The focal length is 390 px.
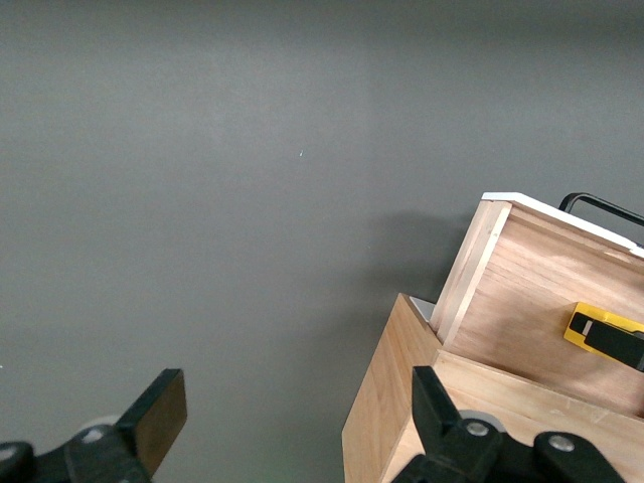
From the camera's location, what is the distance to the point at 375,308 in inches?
23.79

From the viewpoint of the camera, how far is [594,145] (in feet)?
1.820

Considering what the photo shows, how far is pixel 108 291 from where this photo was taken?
60.0 centimetres

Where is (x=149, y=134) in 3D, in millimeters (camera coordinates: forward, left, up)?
(555, 251, 160)

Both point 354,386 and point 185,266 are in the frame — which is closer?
point 185,266

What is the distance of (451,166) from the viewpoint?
562 millimetres

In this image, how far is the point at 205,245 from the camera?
1.922 feet

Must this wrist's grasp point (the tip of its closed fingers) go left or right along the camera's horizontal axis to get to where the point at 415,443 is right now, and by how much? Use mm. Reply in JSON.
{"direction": "right", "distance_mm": 105}

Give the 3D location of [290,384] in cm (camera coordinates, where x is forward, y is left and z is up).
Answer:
(63.0, 5.6, -22.5)

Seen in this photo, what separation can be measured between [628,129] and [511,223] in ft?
0.909

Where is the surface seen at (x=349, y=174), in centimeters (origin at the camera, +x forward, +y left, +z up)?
(56.5, -3.5, 10.3)

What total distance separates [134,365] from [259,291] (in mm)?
242

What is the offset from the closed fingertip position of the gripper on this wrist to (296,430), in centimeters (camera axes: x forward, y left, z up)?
(48.2, 3.8, -24.5)

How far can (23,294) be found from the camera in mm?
601

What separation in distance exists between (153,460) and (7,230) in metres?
0.634

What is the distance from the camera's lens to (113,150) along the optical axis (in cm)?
55.9

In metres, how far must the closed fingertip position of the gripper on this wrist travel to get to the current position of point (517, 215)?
0.361

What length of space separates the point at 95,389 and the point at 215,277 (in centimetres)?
28.5

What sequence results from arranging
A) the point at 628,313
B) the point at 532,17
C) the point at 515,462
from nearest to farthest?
1. the point at 515,462
2. the point at 628,313
3. the point at 532,17

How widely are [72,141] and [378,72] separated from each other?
0.447 m

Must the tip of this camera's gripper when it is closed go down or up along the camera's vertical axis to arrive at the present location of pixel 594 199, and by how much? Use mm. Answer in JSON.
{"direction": "up", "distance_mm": 113}

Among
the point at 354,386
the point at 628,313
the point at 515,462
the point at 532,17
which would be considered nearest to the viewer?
the point at 515,462

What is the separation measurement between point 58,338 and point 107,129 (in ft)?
1.115

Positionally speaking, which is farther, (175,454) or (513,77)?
(175,454)

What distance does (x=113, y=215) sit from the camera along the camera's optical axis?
57.8 centimetres

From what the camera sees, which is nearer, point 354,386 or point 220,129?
point 220,129

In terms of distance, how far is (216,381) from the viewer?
2.065ft
